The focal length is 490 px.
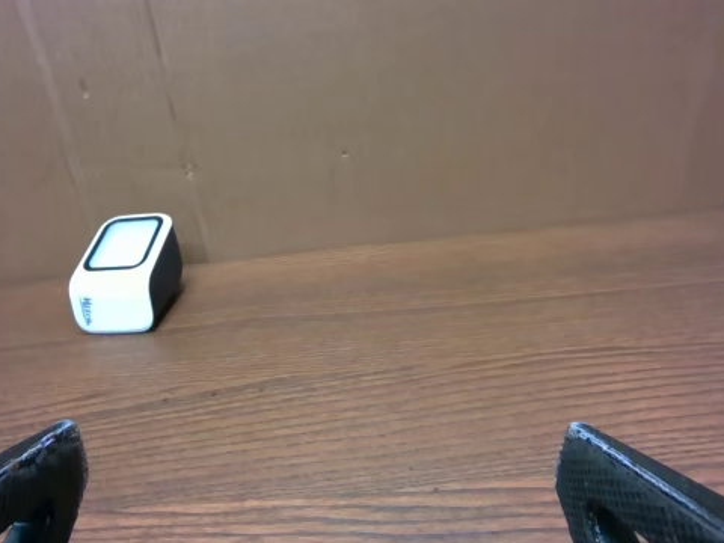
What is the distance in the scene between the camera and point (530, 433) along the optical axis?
1.084ft

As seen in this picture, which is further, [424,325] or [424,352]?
[424,325]

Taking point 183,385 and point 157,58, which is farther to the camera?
point 157,58

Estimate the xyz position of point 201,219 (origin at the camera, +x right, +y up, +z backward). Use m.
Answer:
(-0.207, 0.067, -0.613)

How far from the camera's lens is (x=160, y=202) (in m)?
0.601

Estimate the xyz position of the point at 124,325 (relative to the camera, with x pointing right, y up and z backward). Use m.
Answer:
(-0.242, -0.055, -0.479)

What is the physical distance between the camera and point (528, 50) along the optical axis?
549 mm

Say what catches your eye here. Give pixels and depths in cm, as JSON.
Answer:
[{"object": "brown cardboard wall", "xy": [367, 104], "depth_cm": 56.4}, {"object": "scanner", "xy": [122, 272], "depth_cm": 47.3}]

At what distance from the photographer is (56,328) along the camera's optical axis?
0.509 meters

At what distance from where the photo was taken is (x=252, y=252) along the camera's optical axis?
0.636 meters

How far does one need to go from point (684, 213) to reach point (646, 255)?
141mm

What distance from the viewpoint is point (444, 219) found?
628 mm

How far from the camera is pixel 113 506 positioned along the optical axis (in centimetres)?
29.8

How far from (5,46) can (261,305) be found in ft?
1.362

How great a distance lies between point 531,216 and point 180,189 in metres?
0.441

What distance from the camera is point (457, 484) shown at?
0.299 metres

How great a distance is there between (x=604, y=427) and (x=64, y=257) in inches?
25.30

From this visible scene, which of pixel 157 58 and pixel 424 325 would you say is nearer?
pixel 424 325
